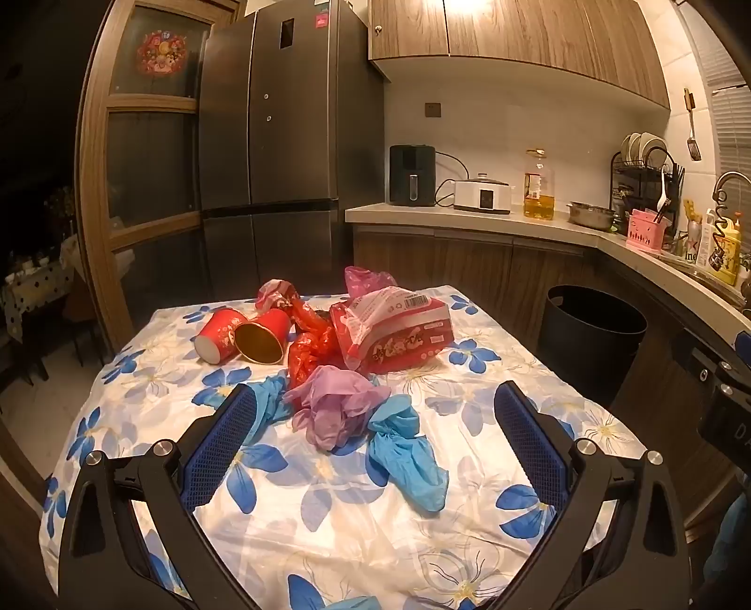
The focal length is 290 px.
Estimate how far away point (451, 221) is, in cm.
98.0
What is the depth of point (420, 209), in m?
1.13
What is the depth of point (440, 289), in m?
0.74
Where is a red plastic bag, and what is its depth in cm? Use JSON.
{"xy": [361, 280], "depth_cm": 55.8}
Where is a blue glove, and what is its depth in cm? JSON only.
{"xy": [405, 454], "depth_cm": 25.9}
